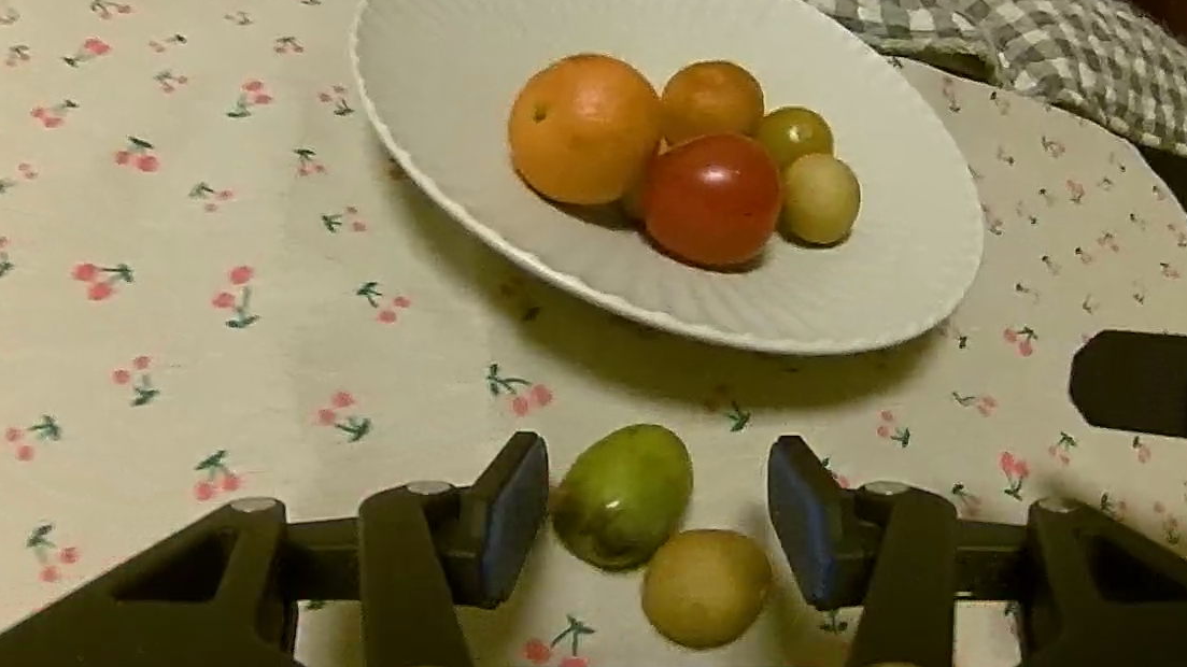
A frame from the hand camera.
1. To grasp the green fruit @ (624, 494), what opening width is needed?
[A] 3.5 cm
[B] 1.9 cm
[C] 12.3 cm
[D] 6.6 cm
A
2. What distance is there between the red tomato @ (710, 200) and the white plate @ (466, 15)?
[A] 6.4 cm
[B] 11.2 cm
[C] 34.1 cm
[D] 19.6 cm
B
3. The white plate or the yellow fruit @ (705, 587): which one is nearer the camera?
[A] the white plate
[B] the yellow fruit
B
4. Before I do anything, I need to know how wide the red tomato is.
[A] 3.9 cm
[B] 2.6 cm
A
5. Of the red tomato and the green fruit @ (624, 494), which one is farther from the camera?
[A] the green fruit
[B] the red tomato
B
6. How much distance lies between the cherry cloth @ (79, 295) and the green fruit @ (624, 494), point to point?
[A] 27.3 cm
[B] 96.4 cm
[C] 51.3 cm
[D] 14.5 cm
D
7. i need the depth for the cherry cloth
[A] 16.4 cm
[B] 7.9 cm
A
